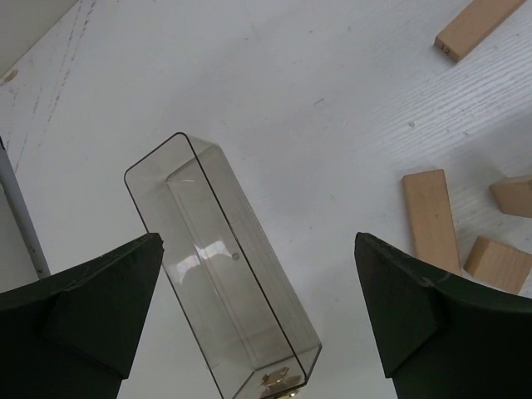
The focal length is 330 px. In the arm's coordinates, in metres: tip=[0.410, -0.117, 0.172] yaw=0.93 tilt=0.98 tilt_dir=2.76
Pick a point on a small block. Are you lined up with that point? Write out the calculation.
Small block: pixel (499, 265)
Going straight down, the gripper lands at: (323, 228)
Error right in the picture ~ 0.129 m
Error up in the picture ~ -0.025 m
Picture right, in the arm's axes = (cos(yaw), sin(yaw)) = (cos(0.93), sin(0.93)) = (0.598, 0.802)
Picture up, in the arm's axes = (-sin(yaw), cos(yaw)) = (-0.802, 0.598)
Move = error right * picture right + error up * picture up = 0.129 * (0.598, 0.802) + (-0.025) * (-0.802, 0.598) = (0.097, 0.089) m
Goal = tip + move = (0.410, -0.117) + (0.097, 0.089) = (0.507, -0.028) m
Length of the move = sqrt(0.097**2 + 0.089**2) = 0.132 m
Lined up (within 0.02 m)? 0.132 >= 0.02, so no
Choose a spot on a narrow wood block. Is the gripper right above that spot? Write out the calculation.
Narrow wood block: pixel (426, 189)
Going straight down, the gripper lands at: (323, 228)
Error right in the picture ~ 0.084 m
Error up in the picture ~ 0.031 m
Picture right, in the arm's axes = (cos(yaw), sin(yaw)) = (cos(0.93), sin(0.93)) = (0.598, 0.802)
Picture up, in the arm's axes = (-sin(yaw), cos(yaw)) = (-0.802, 0.598)
Move = error right * picture right + error up * picture up = 0.084 * (0.598, 0.802) + 0.031 * (-0.802, 0.598) = (0.025, 0.086) m
Goal = tip + move = (0.410, -0.117) + (0.025, 0.086) = (0.435, -0.031) m
Length of the move = sqrt(0.025**2 + 0.086**2) = 0.090 m
Lined up (within 0.02 m)? 0.090 >= 0.02, so no
